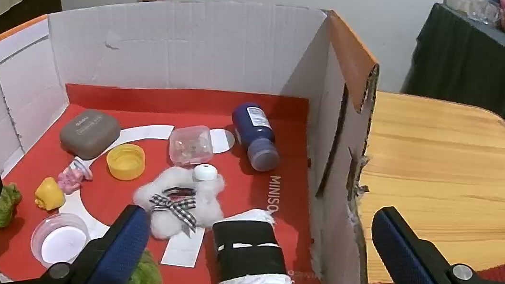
[request] Any idea how far the white cardboard box near (x=184, y=37) is from the blue bottle near (x=256, y=136)? Answer in millimeters. Leave out the unit.
[reply] 108
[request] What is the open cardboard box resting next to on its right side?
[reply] The box is next to a light wooden surface.
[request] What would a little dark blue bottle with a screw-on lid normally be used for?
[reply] Holding liquids or pills
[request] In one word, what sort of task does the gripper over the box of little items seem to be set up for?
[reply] Picking
[request] Judging by the image, how wide do you think the blue bottle near (x=256, y=136) is? Answer in millimeters. Leave out the unit.
[reply] 26
